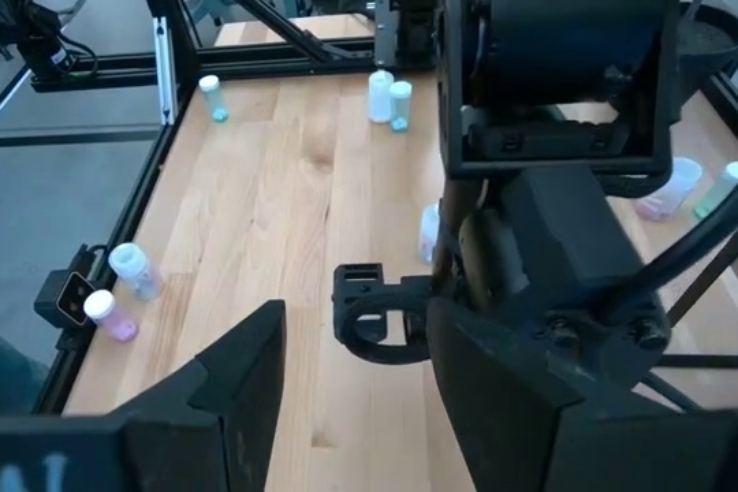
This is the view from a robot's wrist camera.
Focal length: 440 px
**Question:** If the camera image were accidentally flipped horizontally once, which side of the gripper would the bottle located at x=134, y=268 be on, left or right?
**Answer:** Right.

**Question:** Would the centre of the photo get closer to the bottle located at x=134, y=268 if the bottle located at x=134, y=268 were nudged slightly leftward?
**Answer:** No.

